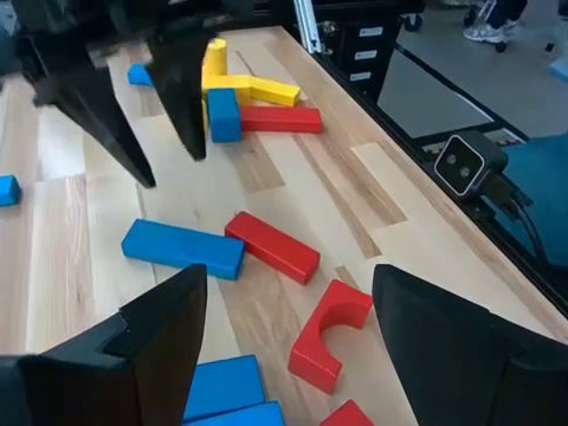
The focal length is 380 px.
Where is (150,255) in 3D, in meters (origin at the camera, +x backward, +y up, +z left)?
(-0.282, -0.032, 0.101)

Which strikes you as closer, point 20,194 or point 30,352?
point 30,352

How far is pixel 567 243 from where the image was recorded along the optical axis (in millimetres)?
646

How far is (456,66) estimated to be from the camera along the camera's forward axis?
7.969ft

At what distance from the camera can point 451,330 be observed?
72mm

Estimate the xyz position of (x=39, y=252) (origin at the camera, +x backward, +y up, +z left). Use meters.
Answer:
(-0.284, -0.031, 0.191)

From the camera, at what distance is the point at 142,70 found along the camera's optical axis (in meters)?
0.471

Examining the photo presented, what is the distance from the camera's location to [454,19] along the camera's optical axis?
9.889ft

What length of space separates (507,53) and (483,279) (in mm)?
2883

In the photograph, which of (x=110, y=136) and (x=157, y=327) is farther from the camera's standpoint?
(x=110, y=136)

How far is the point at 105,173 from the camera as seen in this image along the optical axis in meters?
0.354

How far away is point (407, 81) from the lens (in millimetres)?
2287

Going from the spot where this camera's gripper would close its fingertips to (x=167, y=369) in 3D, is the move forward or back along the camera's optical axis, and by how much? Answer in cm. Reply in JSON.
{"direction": "back", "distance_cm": 3.9}

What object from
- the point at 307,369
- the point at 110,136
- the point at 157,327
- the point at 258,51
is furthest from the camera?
the point at 258,51

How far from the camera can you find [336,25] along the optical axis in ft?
2.208

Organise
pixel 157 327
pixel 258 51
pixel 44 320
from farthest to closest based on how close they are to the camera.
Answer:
pixel 258 51 → pixel 44 320 → pixel 157 327

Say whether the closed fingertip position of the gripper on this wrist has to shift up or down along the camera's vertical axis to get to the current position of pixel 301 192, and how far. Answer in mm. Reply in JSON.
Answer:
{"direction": "up", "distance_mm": 39}

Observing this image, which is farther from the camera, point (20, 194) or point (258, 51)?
point (258, 51)

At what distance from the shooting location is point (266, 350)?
0.250 metres

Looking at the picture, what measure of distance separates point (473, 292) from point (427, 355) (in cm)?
24.7

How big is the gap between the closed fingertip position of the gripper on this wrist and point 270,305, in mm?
171

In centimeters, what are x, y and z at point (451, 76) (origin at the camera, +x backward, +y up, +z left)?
(-233.3, 80.7, -98.4)

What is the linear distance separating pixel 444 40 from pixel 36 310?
304.7cm

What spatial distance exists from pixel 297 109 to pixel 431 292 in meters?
0.365

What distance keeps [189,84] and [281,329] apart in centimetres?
17.1

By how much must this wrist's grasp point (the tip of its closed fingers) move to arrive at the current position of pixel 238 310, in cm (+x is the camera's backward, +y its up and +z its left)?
(-15.8, -4.9, 3.5)

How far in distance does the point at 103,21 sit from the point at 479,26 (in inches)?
121.80
